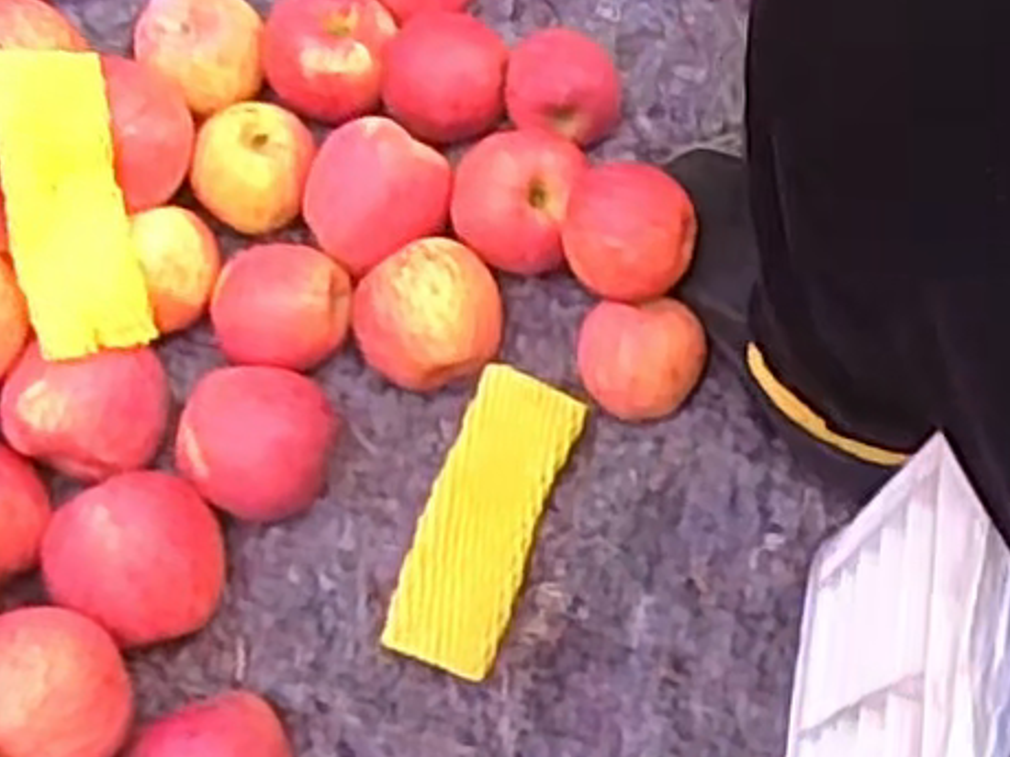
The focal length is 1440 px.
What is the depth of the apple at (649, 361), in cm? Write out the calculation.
Opposite edges: (575, 360), (706, 360)
True size: about 7.1 cm
Apparent size = 706 - 575 = 131 px
Distance = focal length * true size / apparent size = 1440 * 7.1 / 131 = 78.0 cm
